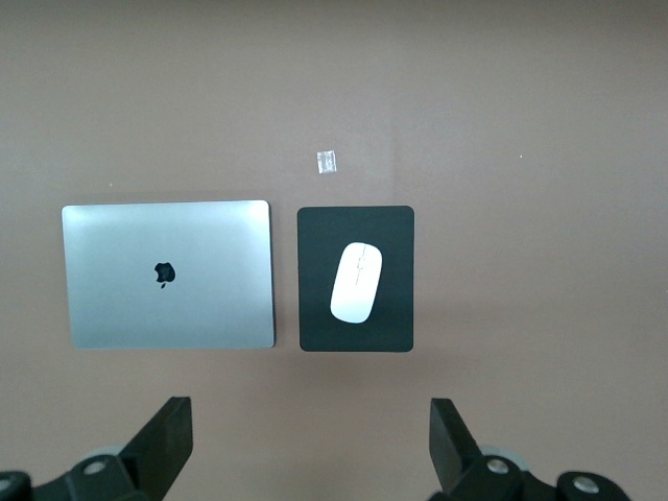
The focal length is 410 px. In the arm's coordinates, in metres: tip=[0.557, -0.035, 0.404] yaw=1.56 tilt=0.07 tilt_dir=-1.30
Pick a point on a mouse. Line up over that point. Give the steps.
Mouse: pixel (358, 273)
Going straight down, the gripper lands at: (350, 269)
Gap right in the image ≈ 0.011 m
Gap up in the image ≈ -0.007 m
Image right, in the arm's axes = (cos(yaw), sin(yaw)) = (cos(1.56), sin(1.56)) = (0.011, 1.000)
Image up, in the arm's axes = (-sin(yaw), cos(yaw)) = (-1.000, 0.011)
Move = gap right × image right + gap up × image up = 0.011 × (0.011, 1.000) + (-0.007) × (-1.000, 0.011) = (0.007, 0.011) m
Goal = tip + move = (0.557, -0.035) + (0.007, 0.011) = (0.564, -0.024) m
Distance to move = √(0.007² + 0.011²) = 0.013 m
Lined up to begin with (within 0.02 m)? 0.013 < 0.02, so yes
